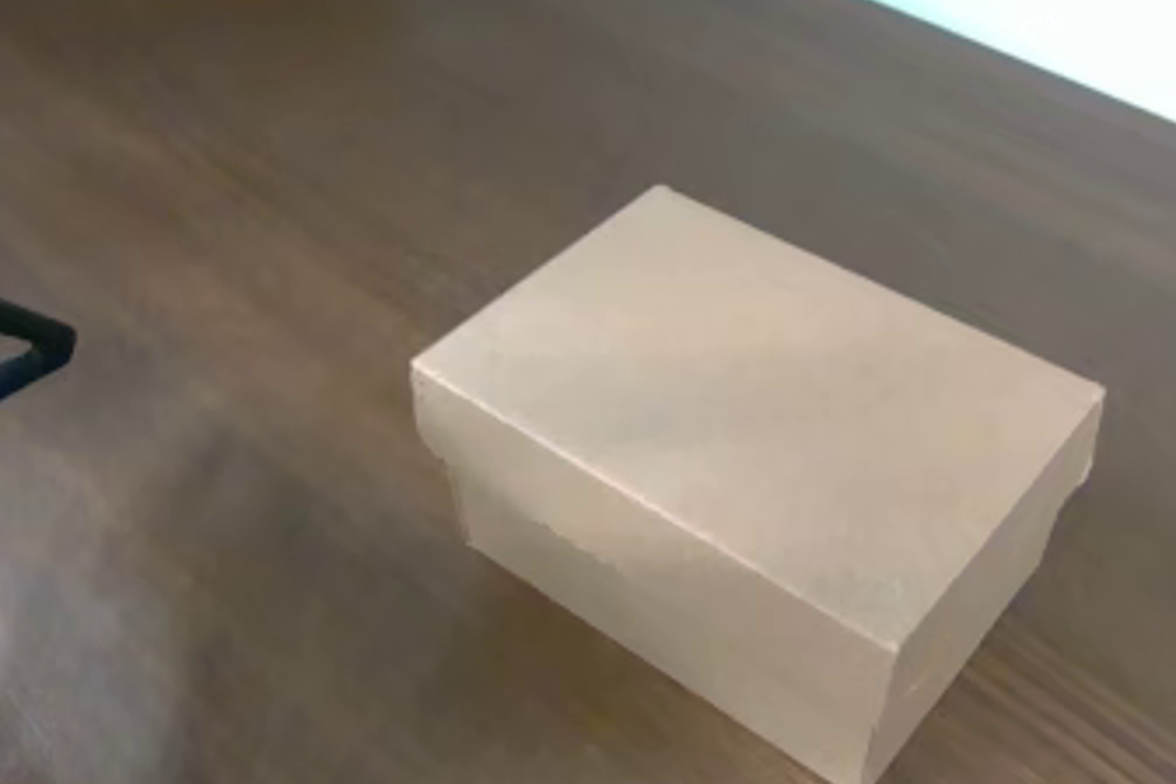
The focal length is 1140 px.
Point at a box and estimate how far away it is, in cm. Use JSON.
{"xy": [771, 463], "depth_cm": 36.1}
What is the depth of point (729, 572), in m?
0.349
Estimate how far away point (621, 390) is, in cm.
38.2
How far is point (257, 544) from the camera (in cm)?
47.0
